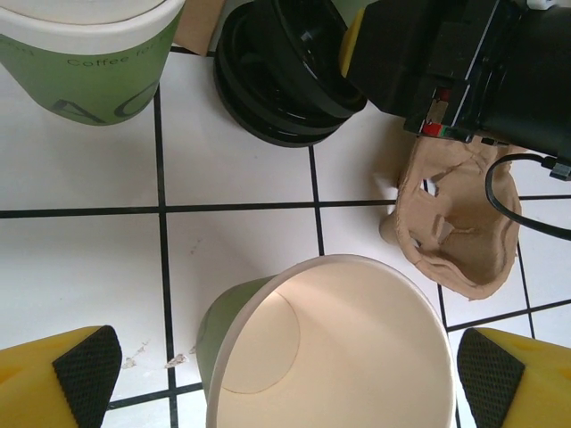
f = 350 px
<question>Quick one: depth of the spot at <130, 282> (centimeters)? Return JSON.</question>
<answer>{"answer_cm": 18.9}</answer>
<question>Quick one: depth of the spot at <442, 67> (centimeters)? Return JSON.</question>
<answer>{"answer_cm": 13.9}</answer>
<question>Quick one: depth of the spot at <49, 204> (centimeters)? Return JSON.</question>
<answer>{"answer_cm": 18.0}</answer>
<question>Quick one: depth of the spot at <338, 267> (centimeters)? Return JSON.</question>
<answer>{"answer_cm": 12.8}</answer>
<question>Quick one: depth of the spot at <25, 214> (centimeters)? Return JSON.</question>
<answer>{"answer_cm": 17.5}</answer>
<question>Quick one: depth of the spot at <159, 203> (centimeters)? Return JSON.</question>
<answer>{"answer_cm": 20.1}</answer>
